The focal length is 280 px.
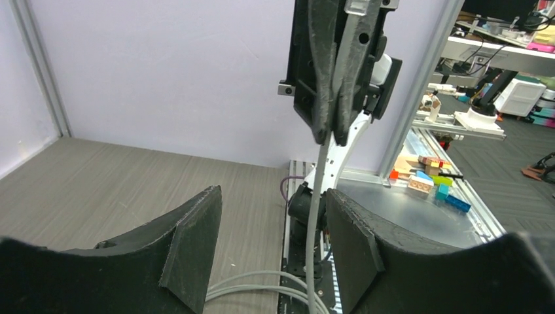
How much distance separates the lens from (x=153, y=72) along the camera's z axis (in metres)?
0.768

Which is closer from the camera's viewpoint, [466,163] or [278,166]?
[278,166]

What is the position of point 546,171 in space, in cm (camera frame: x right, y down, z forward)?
(260.8, 12.5, 271.4)

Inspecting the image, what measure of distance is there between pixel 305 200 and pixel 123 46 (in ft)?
2.036

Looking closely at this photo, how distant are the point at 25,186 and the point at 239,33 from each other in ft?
2.095

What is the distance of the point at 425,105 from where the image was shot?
1281 millimetres

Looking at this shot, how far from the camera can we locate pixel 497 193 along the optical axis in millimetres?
2390

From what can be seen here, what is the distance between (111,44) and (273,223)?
628 mm

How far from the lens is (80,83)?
80.0 cm

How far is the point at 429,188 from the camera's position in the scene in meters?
0.842

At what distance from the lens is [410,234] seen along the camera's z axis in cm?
8.2

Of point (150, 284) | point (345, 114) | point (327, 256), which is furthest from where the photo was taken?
point (327, 256)

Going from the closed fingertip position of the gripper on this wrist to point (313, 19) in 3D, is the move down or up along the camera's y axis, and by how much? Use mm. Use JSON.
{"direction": "up", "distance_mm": 118}

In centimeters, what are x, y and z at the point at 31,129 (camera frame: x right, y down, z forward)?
(-68.9, -8.1, 78.2)

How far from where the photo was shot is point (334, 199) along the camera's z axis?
12.4 cm

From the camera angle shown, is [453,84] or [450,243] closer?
[450,243]

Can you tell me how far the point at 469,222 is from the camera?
0.774 meters

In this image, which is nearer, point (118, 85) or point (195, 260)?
point (195, 260)

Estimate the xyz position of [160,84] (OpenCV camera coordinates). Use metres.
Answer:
(-0.324, -0.208, 0.783)

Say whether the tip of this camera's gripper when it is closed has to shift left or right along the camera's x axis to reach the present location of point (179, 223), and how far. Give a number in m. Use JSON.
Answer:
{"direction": "left", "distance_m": 0.029}

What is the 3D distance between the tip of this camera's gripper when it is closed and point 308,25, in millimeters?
138

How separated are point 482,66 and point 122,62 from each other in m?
1.037

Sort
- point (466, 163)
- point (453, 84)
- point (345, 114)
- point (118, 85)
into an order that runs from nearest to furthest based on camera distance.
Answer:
point (345, 114)
point (118, 85)
point (453, 84)
point (466, 163)

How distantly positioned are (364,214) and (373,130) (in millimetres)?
776

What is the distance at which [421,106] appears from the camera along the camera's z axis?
1.284m

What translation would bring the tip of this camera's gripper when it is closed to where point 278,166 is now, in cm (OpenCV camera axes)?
(0.6, 0.6, 75.0)

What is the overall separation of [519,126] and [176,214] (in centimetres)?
494.6
